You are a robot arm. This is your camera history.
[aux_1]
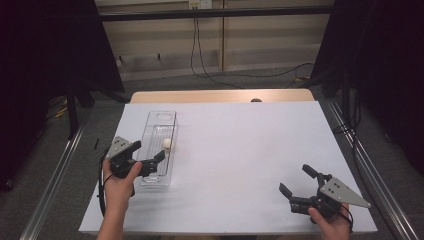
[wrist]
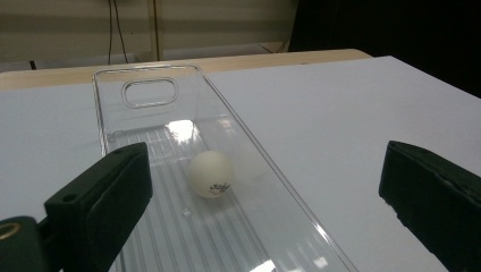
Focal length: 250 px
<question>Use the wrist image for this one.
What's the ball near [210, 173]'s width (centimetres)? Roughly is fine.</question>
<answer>4 cm</answer>
